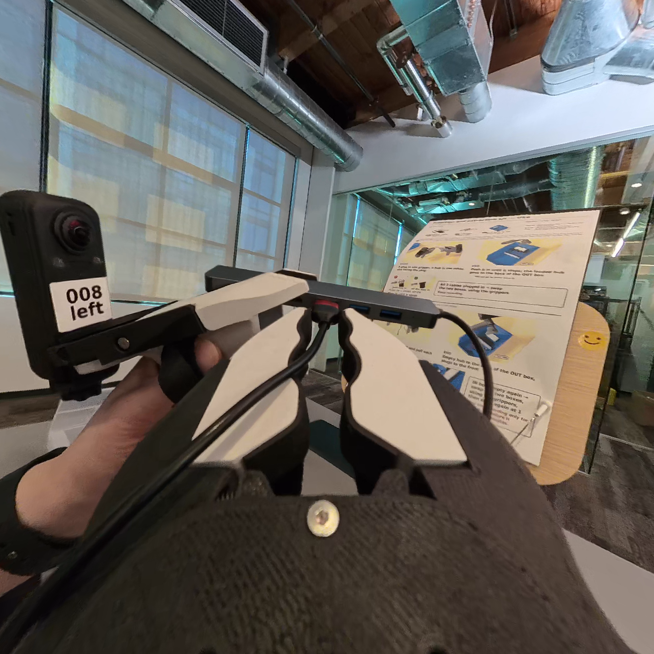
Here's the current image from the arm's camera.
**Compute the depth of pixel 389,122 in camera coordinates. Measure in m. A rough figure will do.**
2.9 m

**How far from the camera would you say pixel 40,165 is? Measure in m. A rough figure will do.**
2.0 m

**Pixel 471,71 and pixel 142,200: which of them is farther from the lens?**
pixel 142,200

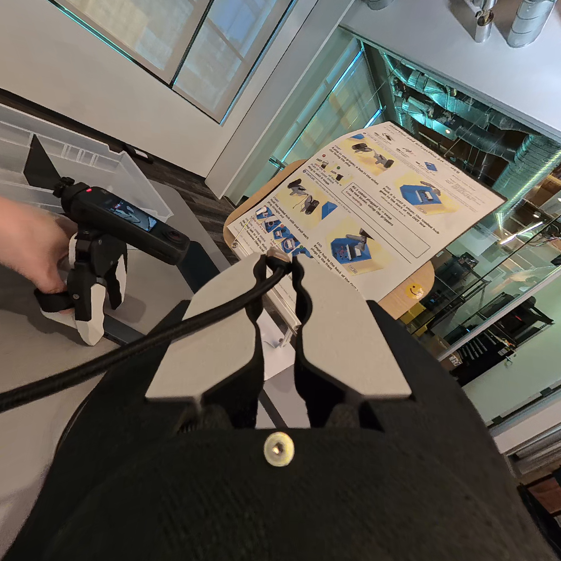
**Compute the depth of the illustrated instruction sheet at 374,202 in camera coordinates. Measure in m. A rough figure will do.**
0.4 m

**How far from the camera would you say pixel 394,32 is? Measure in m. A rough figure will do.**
2.4 m

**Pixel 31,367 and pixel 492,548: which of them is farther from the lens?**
pixel 31,367

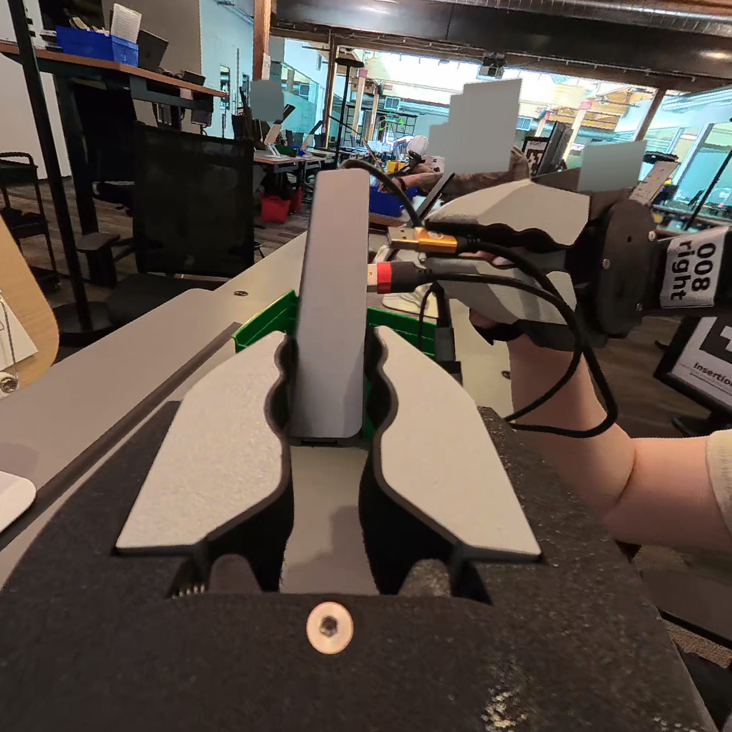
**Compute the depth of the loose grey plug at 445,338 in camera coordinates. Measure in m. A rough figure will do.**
0.2 m

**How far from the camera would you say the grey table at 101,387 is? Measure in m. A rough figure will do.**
0.5 m

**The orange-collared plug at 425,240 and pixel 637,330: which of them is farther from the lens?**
pixel 637,330

